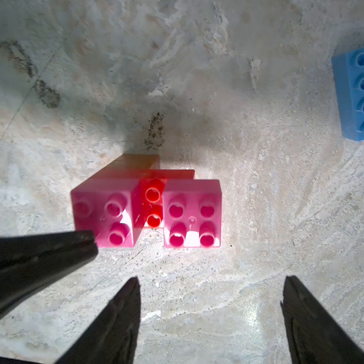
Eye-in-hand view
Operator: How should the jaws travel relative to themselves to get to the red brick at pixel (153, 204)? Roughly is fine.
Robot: 1 in left; 0 in up; 2 in forward
